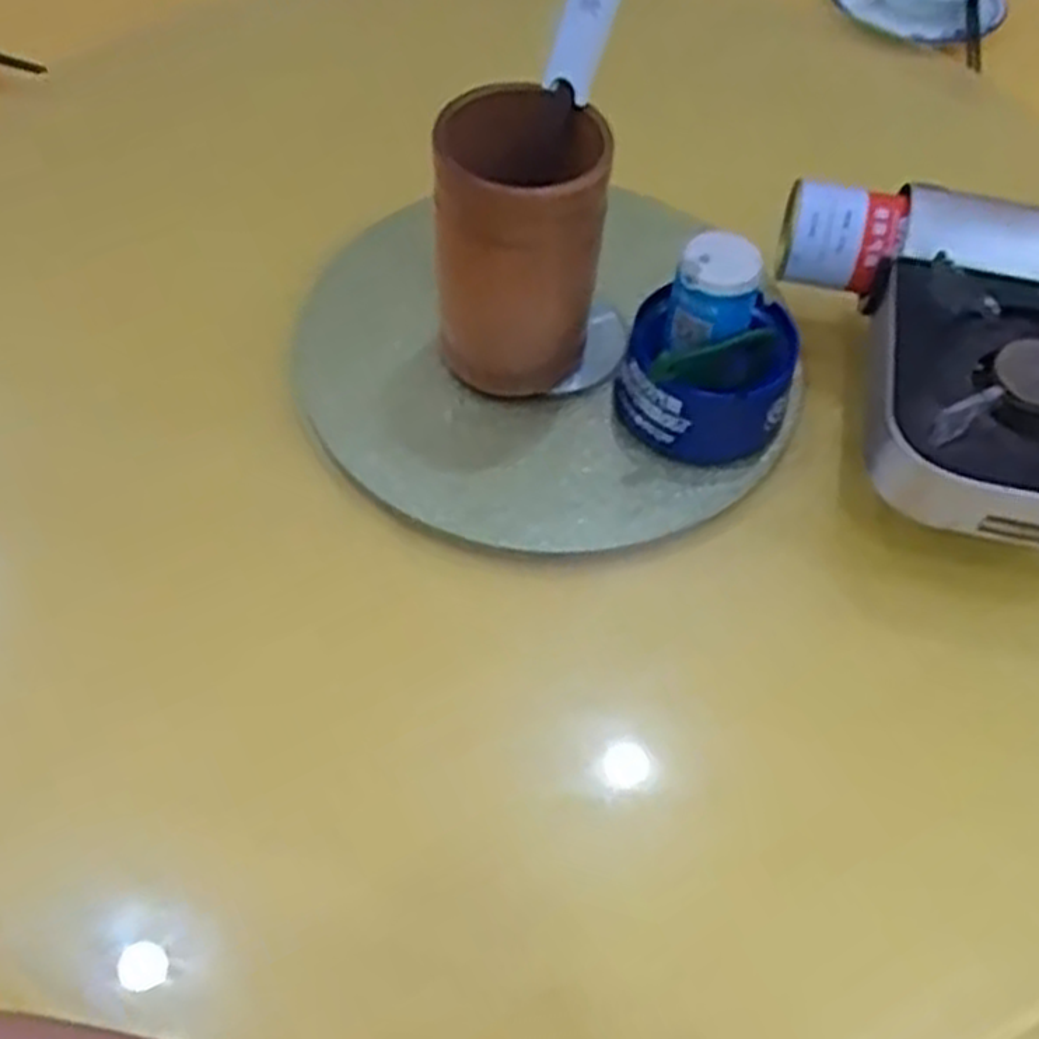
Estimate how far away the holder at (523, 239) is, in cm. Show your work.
Edges: (523, 82), (523, 397)
Physical size ≈ 19.0 cm
Size in pixels = 397 - 82 = 315 px
Focal length ≈ 1080 px
Depth = focal length × physical size / size in pixels = 1080 × 19.0 / 315 = 65.1 cm
